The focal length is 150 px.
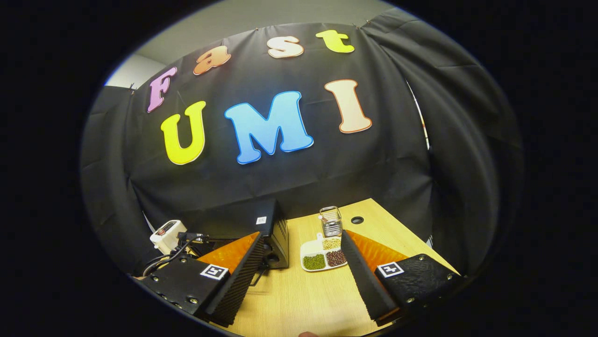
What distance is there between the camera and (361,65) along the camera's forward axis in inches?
20.46

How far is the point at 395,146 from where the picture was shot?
24.35 inches

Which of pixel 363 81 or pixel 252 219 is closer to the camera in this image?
pixel 252 219

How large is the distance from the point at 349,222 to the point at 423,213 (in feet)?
1.52

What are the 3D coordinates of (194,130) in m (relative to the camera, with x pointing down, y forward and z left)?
(-0.219, 0.556, 0.500)

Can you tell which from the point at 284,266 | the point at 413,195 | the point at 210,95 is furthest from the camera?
the point at 413,195

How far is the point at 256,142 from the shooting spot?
2.010 feet

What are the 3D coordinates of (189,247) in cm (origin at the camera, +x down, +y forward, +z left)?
(29.1, 33.8, 37.1)

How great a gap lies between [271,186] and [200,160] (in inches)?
14.74

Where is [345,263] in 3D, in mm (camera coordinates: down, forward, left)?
(321, 367, -143)

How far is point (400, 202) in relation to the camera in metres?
0.68

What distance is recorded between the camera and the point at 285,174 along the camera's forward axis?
65.8 centimetres

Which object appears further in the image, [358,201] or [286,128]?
[358,201]

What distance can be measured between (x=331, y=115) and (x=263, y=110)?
0.959 feet

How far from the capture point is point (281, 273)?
15.11 inches

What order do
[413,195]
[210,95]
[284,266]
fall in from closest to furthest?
1. [284,266]
2. [210,95]
3. [413,195]

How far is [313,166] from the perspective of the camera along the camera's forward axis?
2.160ft

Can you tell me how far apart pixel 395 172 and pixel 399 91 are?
0.47 metres

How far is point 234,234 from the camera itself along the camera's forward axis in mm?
365

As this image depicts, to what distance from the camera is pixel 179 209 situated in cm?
62.6

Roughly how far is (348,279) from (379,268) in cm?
38.6

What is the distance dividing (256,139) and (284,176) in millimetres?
221

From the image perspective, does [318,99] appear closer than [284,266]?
No
